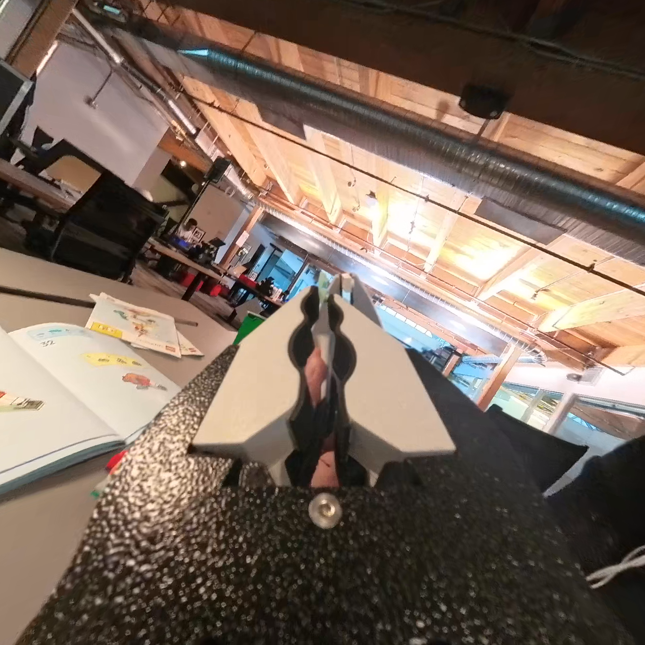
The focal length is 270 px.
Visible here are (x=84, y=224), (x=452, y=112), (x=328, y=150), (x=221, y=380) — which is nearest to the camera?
(x=221, y=380)

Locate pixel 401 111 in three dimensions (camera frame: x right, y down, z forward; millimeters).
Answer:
(671, -1799, 2305)

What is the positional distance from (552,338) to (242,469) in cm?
638.5

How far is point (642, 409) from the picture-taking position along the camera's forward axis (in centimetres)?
371.3

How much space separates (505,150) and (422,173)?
0.647 metres

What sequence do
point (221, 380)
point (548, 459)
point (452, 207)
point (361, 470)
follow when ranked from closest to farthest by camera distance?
point (221, 380)
point (361, 470)
point (548, 459)
point (452, 207)

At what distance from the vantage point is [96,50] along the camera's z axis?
3909 millimetres

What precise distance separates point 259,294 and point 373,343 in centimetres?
471.0

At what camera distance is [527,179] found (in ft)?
6.679

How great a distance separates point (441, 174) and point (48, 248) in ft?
9.554

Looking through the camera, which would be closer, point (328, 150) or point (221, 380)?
point (221, 380)

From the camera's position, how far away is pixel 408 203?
4548mm

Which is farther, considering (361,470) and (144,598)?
(361,470)

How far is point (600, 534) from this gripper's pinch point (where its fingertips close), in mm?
305

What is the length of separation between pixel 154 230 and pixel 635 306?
5301 mm

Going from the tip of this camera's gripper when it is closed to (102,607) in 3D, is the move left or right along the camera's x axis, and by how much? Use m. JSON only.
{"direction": "left", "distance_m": 0.032}

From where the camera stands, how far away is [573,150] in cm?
242.5

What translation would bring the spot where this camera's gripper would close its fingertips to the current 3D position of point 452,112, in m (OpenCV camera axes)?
(1.333, -2.136, 2.619)

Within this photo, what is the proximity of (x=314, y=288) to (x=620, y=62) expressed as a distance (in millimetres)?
2755

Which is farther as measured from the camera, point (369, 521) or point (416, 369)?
point (416, 369)

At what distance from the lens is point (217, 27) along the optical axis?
134.92 inches

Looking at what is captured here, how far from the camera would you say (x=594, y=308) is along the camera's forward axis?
13.025ft

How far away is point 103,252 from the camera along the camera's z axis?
1829 mm

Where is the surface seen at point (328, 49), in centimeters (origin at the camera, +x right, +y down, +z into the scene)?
(5.2, -230.2, 228.5)

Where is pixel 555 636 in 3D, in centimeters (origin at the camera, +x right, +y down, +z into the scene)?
(3.2, 4.3, 3.7)

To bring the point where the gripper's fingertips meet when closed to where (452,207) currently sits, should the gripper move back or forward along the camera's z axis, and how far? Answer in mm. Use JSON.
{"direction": "forward", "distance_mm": 3362}

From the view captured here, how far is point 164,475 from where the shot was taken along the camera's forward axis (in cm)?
5.8
